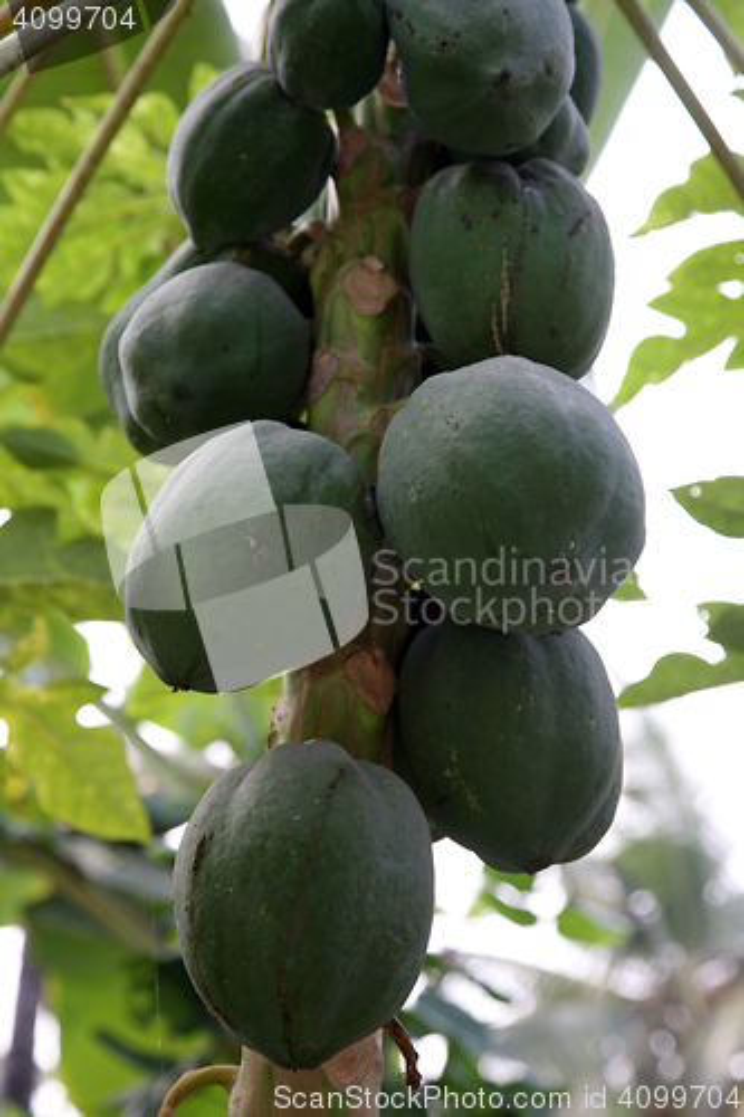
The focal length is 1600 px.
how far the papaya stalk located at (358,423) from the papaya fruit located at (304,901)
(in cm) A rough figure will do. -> 29cm
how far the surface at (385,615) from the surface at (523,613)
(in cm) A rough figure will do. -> 12cm
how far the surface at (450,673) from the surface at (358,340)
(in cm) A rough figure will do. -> 22cm
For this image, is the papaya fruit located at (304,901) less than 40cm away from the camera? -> no
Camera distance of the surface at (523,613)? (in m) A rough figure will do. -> 0.84m
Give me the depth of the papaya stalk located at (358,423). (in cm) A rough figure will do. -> 95cm
